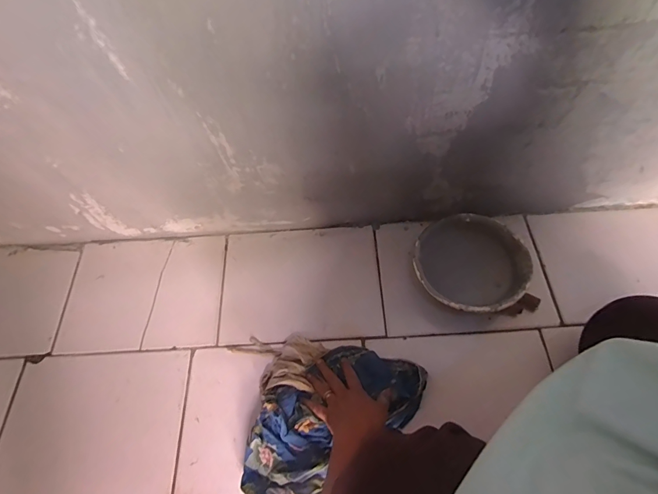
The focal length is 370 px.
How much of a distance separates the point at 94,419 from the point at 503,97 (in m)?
0.84

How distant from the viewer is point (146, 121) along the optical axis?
0.53 m

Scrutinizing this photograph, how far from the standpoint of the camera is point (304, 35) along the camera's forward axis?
0.43m

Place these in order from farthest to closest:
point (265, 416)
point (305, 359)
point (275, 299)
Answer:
point (275, 299) > point (305, 359) > point (265, 416)

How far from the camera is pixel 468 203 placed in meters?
0.75

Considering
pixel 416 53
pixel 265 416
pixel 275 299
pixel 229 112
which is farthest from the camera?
pixel 275 299

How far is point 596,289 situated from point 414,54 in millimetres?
554

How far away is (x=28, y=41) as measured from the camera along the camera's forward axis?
42.3cm

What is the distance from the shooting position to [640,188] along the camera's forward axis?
2.330 ft

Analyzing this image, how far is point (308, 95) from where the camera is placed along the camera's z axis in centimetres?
51.1

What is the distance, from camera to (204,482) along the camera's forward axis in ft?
1.91

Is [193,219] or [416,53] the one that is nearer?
[416,53]

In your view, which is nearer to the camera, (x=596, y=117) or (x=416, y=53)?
(x=416, y=53)

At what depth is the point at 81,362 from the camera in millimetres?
677

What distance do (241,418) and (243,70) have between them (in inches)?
21.43

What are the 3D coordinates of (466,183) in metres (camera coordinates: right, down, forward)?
(0.262, -0.122, 0.699)

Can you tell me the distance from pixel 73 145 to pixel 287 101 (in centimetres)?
34.9

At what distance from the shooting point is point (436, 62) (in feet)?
1.55

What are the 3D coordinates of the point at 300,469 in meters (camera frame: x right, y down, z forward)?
(-0.042, 0.331, 0.544)

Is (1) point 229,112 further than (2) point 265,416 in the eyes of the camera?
No

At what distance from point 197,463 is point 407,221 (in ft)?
1.94

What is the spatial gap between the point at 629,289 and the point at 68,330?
3.516 feet

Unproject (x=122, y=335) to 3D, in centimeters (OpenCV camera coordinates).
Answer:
(-39.9, 17.1, 70.7)
